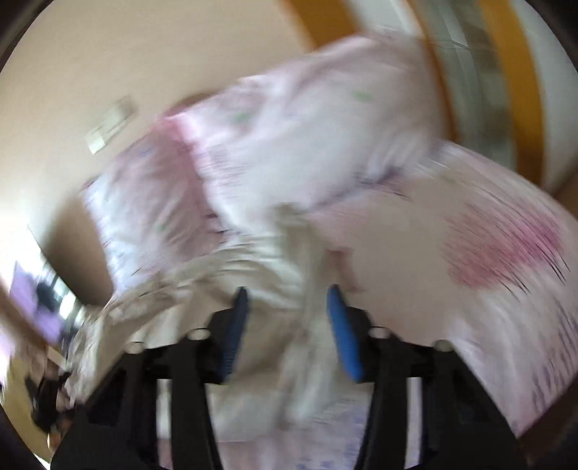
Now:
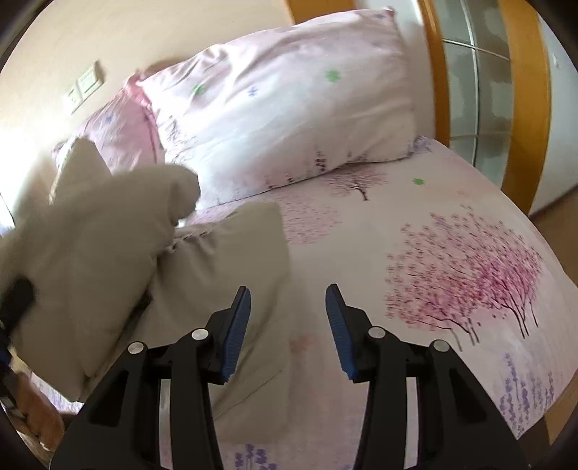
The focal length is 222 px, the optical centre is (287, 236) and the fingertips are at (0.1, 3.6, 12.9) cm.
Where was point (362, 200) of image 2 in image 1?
[401, 202]
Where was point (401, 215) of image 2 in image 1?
[439, 211]
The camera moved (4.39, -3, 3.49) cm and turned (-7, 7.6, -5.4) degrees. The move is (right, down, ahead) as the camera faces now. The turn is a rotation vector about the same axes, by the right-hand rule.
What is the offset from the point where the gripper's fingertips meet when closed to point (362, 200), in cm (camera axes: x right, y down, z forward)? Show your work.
In image 1: (401, 202)
Lens distortion: too large to triangulate
Estimated depth ≈ 32.8 cm
Right of the camera ≈ 11.5 cm
Down from the camera ≈ -5.5 cm
From the fingertips = (right, down, depth) - fingertips = (11.5, -5.5, 32.8) - (0.1, 3.6, 12.9) = (11.4, -9.1, 19.9) cm
Between the fingers? no
